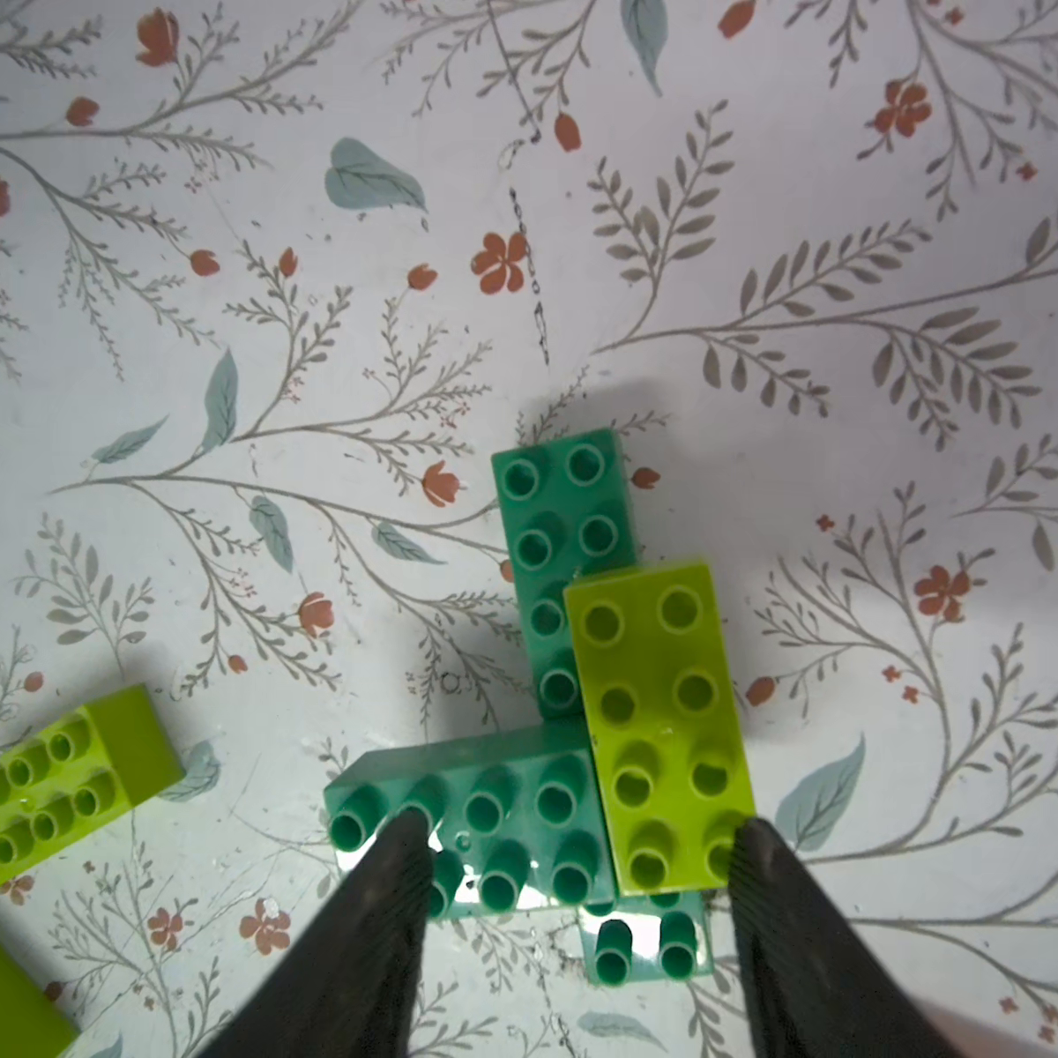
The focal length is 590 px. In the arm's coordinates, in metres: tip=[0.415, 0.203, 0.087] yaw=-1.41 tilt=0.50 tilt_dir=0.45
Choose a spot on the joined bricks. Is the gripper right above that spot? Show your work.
Joined bricks: pixel (656, 724)
Spot straight below the gripper: (604, 781)
Error right in the picture: about 0.010 m
Error up in the picture: about 0.012 m
Picture right, in the arm's axes = (cos(yaw), sin(yaw)) = (cos(-1.41), sin(-1.41)) = (0.160, -0.987)
Picture up, in the arm's axes = (-sin(yaw), cos(yaw)) = (0.987, 0.160)
Move = error right * picture right + error up * picture up = 0.010 * (0.160, -0.987) + 0.012 * (0.987, 0.160) = (0.013, -0.008) m
New position = tip + move = (0.415, 0.203) + (0.013, -0.008) = (0.428, 0.195) m
Length of the move = sqrt(0.013^2 + (-0.008)^2) = 0.015 m
Lined up (within 0.02 m)? 0.015 < 0.02, so yes
